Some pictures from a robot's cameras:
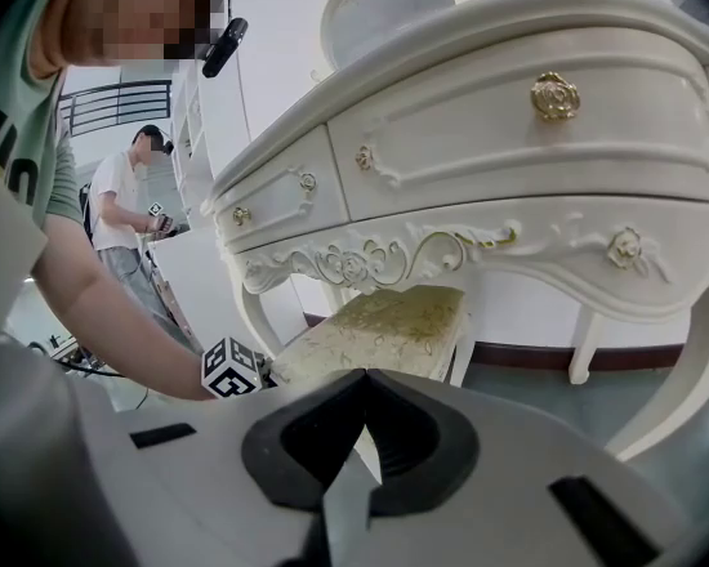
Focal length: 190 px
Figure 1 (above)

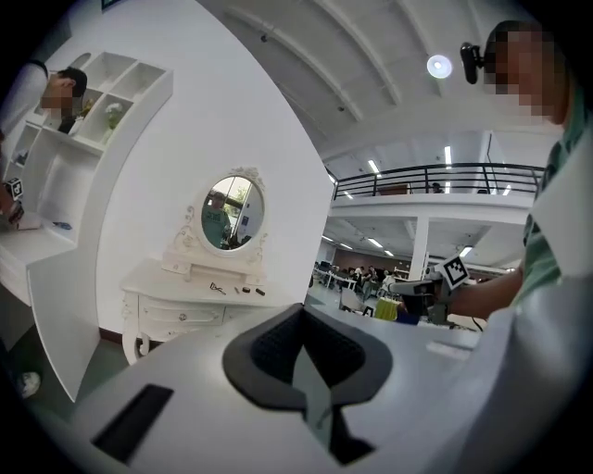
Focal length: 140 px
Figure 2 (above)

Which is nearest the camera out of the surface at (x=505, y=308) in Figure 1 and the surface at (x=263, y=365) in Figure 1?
The surface at (x=263, y=365) in Figure 1
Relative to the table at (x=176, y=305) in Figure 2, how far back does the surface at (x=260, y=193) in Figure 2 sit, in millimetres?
Around 652 millimeters
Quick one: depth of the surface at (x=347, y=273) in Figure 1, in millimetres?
Around 241 millimeters
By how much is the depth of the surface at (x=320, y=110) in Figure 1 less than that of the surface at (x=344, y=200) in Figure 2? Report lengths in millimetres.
3593 millimeters
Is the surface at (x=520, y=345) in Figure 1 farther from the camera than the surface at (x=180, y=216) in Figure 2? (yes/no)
No
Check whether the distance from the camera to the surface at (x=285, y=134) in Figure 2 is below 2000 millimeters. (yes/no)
Yes
